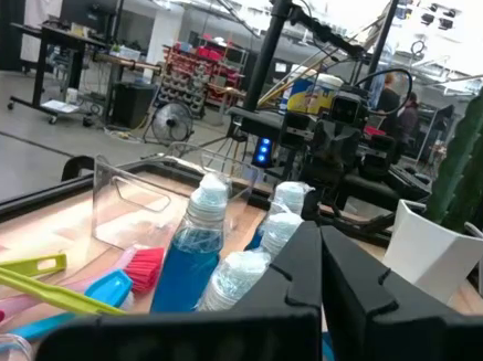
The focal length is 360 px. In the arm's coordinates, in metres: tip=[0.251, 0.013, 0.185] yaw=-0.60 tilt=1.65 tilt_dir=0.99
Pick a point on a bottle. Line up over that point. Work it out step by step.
Bottle: at (190, 263)
Where the gripper would land: below the picture
Gap right in the picture ≈ -0.060 m
Gap up in the picture ≈ 0.162 m
Picture right, in the arm's axes = (cos(yaw), sin(yaw)) = (cos(-0.60), sin(-0.60)) = (0.825, -0.565)
Picture up, in the arm's axes = (-sin(yaw), cos(yaw)) = (0.565, 0.825)
Move = gap right · picture right + gap up · picture up = -0.060 · (0.825, -0.565) + 0.162 · (0.565, 0.825) = (0.042, 0.168) m
New position = tip + move = (0.251, 0.013) + (0.042, 0.168) = (0.293, 0.181) m
Length of the move = √(0.042² + 0.168²) = 0.173 m
Lined up before moving (within 0.02 m)? 0.173 ≥ 0.02, so no
